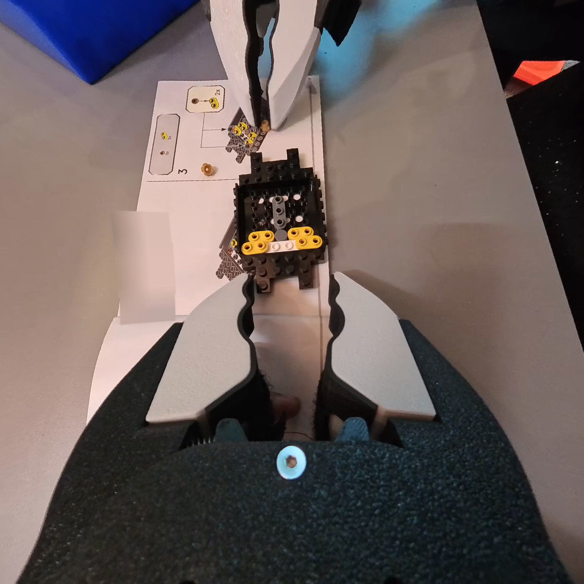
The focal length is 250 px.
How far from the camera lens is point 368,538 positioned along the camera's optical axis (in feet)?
0.132

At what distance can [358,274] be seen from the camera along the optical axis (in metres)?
0.152

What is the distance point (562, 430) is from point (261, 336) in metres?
0.163

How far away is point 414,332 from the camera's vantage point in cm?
8.7

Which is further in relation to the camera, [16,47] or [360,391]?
[16,47]

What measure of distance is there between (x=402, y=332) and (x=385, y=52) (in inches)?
9.54

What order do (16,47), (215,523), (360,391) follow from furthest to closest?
(16,47) → (360,391) → (215,523)

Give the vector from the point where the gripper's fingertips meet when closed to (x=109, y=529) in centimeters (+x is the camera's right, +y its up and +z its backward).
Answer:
(-3.1, -4.9, 10.3)

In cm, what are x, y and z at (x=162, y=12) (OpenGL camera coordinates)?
(-11.1, 23.8, -20.9)

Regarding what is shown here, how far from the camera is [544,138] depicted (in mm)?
174

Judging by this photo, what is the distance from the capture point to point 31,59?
21.4 centimetres

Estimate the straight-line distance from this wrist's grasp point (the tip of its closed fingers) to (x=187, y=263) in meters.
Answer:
0.068

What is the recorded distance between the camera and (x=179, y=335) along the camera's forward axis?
0.285ft

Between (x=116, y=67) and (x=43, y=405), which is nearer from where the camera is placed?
(x=43, y=405)

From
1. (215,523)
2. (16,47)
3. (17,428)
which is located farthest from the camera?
(16,47)

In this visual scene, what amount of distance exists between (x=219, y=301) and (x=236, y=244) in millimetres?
61

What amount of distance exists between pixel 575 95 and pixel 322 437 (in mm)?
299

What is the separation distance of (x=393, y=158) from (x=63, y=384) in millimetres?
252

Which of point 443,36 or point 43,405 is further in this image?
point 443,36

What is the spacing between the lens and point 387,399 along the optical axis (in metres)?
0.065

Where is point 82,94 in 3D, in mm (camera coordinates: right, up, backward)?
(-172, 162, -201)

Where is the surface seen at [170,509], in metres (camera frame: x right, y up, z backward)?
(-0.022, -0.039, -0.044)

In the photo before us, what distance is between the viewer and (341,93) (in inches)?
7.52

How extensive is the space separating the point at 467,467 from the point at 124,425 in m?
0.079

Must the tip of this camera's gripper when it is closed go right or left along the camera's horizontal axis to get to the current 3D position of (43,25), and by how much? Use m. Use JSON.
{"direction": "left", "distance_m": 0.165}

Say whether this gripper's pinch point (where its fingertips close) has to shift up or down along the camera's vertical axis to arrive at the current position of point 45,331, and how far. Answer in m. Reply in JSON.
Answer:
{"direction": "down", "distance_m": 0.032}

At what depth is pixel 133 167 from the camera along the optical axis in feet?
0.590
